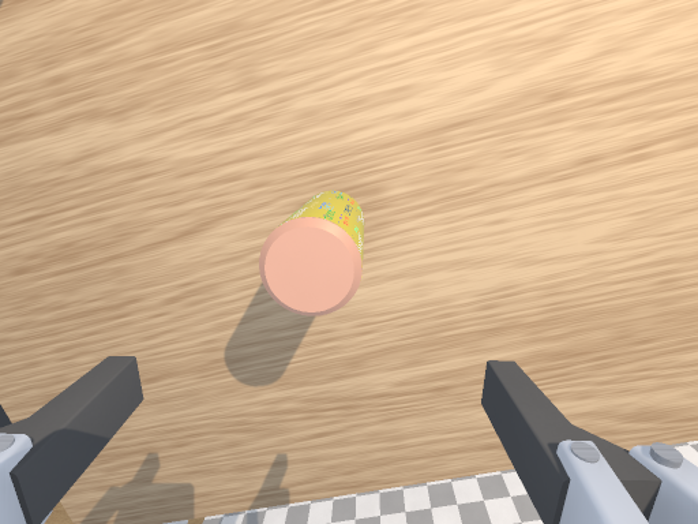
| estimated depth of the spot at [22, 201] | 0.319 m |
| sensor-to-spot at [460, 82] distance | 0.275 m |
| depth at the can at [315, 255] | 0.180 m |
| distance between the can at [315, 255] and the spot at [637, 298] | 0.302 m |
